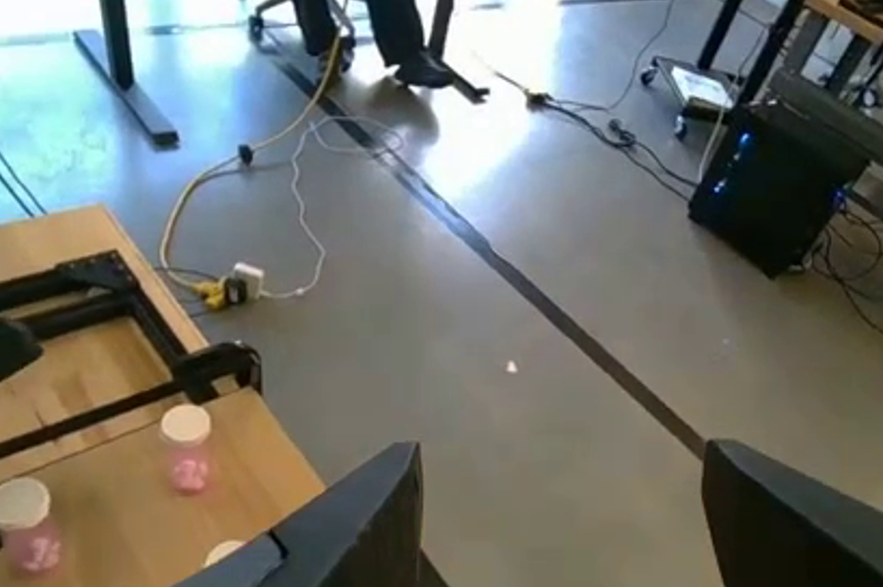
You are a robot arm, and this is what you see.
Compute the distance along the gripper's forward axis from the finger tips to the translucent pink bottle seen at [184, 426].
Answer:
approximately 10.5 inches
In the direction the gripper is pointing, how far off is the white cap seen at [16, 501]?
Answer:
approximately 9.6 inches
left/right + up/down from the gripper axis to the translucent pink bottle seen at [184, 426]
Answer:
left 7.8 inches, then down 5.1 inches
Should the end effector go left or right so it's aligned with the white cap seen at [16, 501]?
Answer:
left
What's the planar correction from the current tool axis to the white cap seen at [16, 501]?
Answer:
left 11.5 inches, then down 6.5 inches
